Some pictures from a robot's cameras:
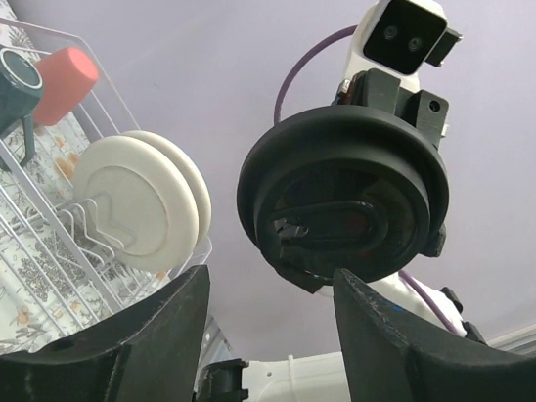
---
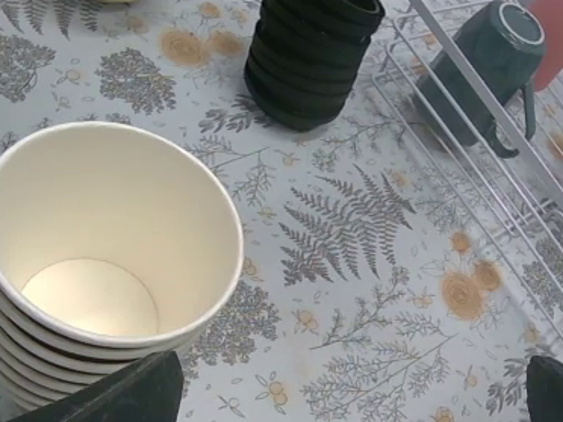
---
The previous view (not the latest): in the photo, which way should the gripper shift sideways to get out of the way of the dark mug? Right
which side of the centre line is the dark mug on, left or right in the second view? Right
